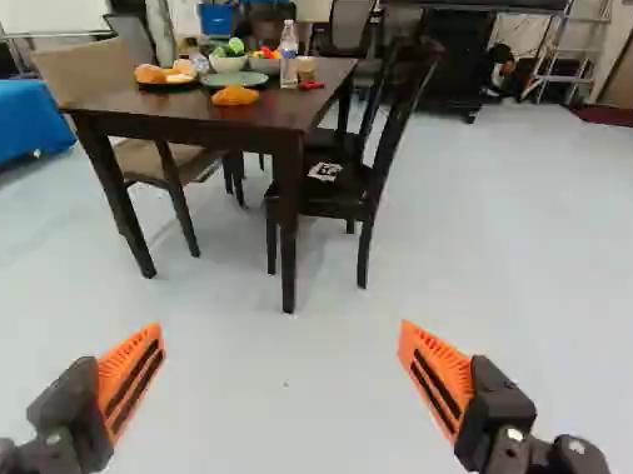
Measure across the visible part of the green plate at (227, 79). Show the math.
Real size ≈ 25.0 cm
Opposite edges: (200, 81), (268, 78)
Size in the image = √((268 - 200)² + (81 - 78)²) = 68 px
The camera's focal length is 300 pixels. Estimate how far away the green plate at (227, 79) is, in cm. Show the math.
Depth = focal length · real size / size in the image = 300 · 25.0 / 68 = 110.3 cm
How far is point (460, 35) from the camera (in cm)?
276.7
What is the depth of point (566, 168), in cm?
222.5
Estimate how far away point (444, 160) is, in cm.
231.6
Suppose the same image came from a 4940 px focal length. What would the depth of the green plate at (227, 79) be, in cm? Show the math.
Depth = focal length · real size / size in the image = 4940 · 25.0 / 68 = 1816.2 cm
